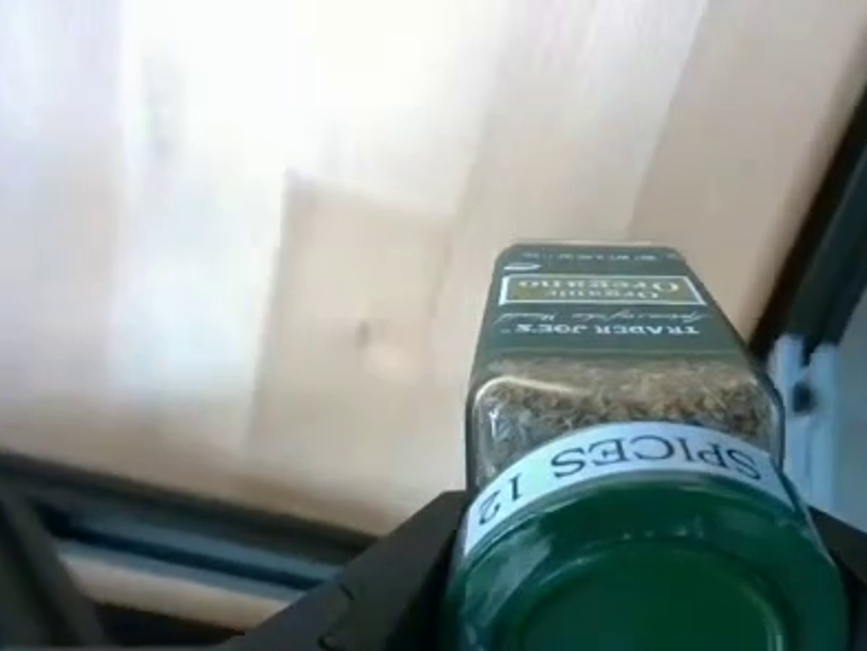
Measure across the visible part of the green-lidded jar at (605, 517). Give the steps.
True span ≈ 3.6 cm
Endpoints: (469, 514), (810, 523)
Apparent span = √((810 - 469)² + (523 - 514)²) = 341 px
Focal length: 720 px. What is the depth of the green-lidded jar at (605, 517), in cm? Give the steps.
Depth = focal length × true span / apparent span = 720 × 3.6 / 341 = 7.6 cm
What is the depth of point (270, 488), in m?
0.241
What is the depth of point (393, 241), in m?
0.207
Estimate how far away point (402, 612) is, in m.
0.070
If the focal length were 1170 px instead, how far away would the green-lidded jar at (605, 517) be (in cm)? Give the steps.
Depth = focal length × true span / apparent span = 1170 × 3.6 / 341 = 12.4 cm
